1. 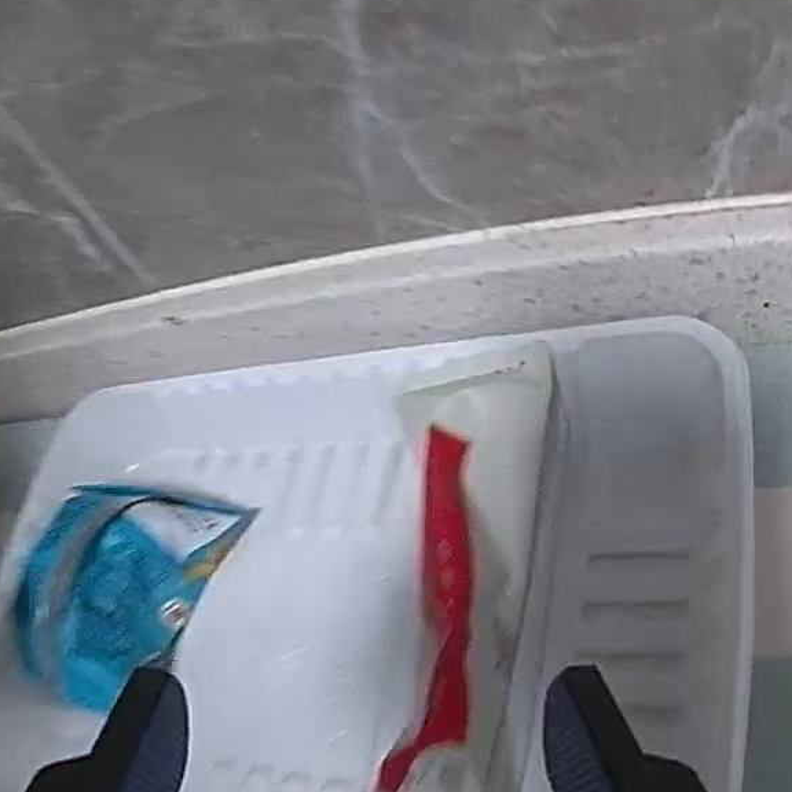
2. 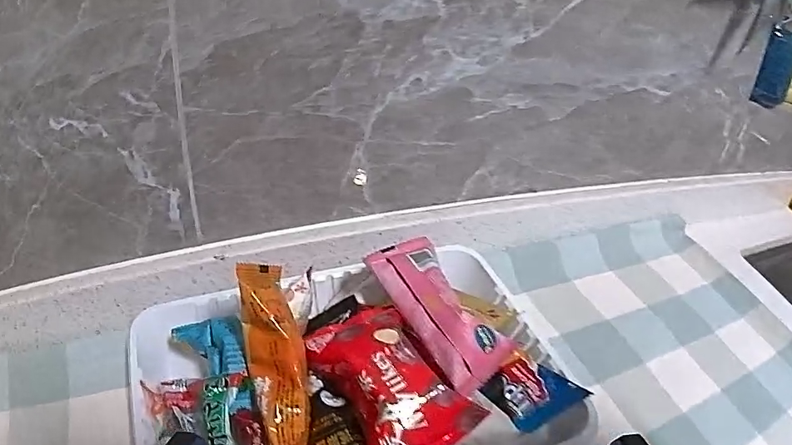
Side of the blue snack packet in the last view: right.
